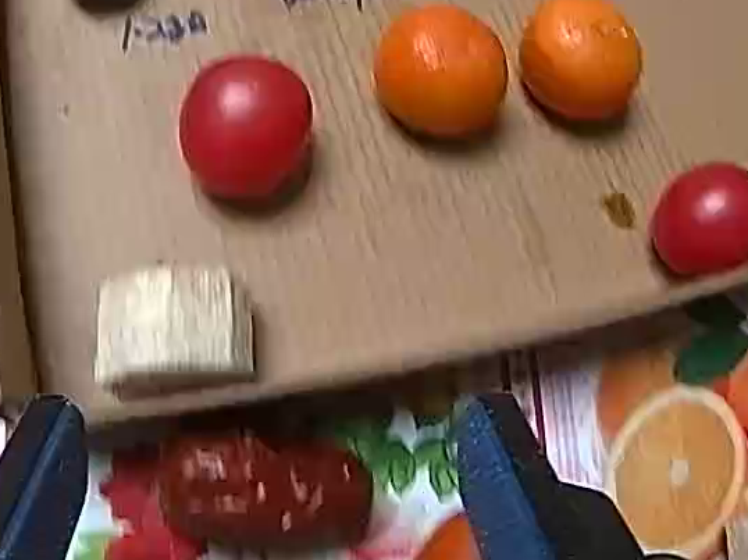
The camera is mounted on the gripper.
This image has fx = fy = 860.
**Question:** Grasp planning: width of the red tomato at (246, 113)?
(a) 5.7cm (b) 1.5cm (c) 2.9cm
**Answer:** c

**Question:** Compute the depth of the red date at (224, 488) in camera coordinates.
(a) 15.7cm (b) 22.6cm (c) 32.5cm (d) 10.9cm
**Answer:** a

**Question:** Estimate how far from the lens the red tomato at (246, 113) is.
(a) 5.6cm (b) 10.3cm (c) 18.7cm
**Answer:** c

